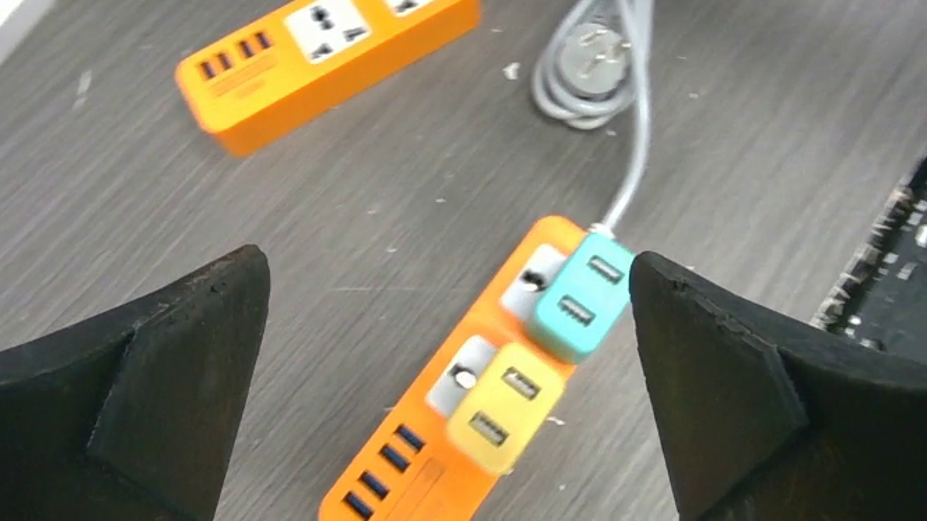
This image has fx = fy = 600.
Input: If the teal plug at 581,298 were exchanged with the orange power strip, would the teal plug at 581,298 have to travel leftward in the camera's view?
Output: yes
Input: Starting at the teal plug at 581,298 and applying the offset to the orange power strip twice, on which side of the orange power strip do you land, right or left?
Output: left
